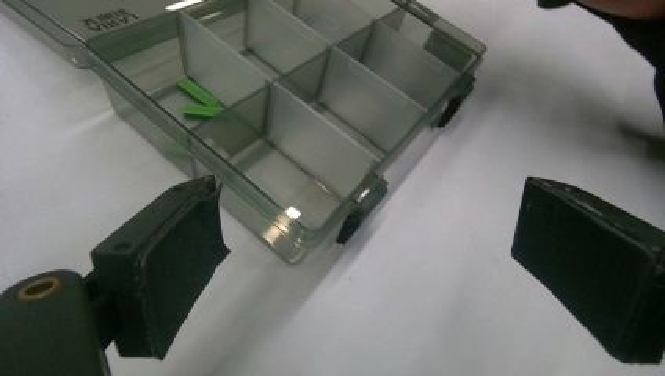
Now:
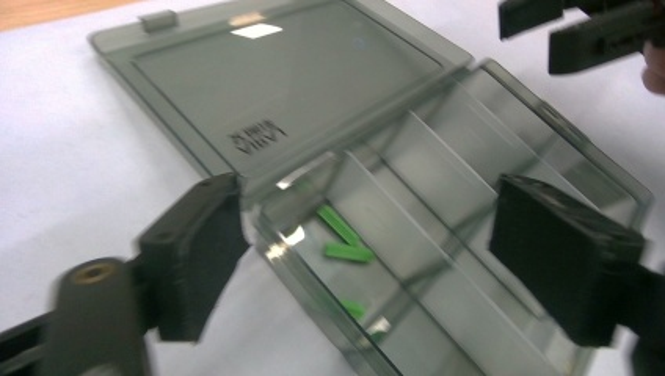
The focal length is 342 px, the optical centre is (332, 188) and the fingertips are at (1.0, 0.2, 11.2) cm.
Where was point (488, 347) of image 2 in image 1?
[329, 162]
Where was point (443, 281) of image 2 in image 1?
[277, 108]
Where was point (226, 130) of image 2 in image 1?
[77, 16]
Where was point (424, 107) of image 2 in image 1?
out of view
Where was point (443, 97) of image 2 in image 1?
out of view
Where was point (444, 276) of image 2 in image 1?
[275, 101]
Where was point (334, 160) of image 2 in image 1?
[173, 20]
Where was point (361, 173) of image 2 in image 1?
[194, 26]
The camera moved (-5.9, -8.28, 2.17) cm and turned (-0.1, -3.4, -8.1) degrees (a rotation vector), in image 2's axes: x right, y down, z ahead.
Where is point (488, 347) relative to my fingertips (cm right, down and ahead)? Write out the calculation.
Match in image 1: (329, 162)
Lens distortion: small
Corrected for the turn = (329, 162) rotated by (0.1, 3.4, 8.1) degrees = (353, 163)
Parallax in y = 163 - 347 = -184 px
Pixels from centre = 163 - 188 = -25 px
Depth = (focal length * move down - pixels from centre * move ahead) / parallax = (342 * (-8.28) - (-25) * 2.17) / (-184) = (-2831.76 - (-54.25)) / (-184) = -2777.51 / (-184) = 15.1 cm
Right of the camera = (x - centre x) * depth / focal length = (488 - 332) * 15.1 / 342 = 6.9 cm
Down from the camera = (y - centre y) * depth / focal length = (347 - 188) * 15.1 / 342 = 7.0 cm
Offset = (right, down, depth) - fingertips = (6.9, 7.0, 15.1) - (1.0, 0.2, 11.2) = (5.9, 6.8, 3.9) cm
If I closed now, would that point be between the fingertips? no
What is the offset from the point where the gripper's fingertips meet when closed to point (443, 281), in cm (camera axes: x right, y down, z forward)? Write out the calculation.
Match in image 1: (277, 108)
Lens distortion: small
Corrected for the turn = (277, 108) rotated by (0.1, 3.4, 8.1) degrees = (309, 102)
Parallax in y = 102 - 281 = -179 px
Pixels from centre = 102 - 188 = -86 px
Depth = (focal length * move down - pixels from centre * move ahead) / parallax = (342 * (-8.28) - (-86) * 2.17) / (-179) = (-2831.76 - (-186.62)) / (-179) = -2645.14 / (-179) = 14.8 cm
Right of the camera = (x - centre x) * depth / focal length = (443 - 332) * 14.8 / 342 = 4.8 cm
Down from the camera = (y - centre y) * depth / focal length = (281 - 188) * 14.8 / 342 = 4.0 cm
Offset = (right, down, depth) - fingertips = (4.8, 4.0, 14.8) - (1.0, 0.2, 11.2) = (3.8, 3.8, 3.6) cm
If I closed now, would that point be between the fingertips? no
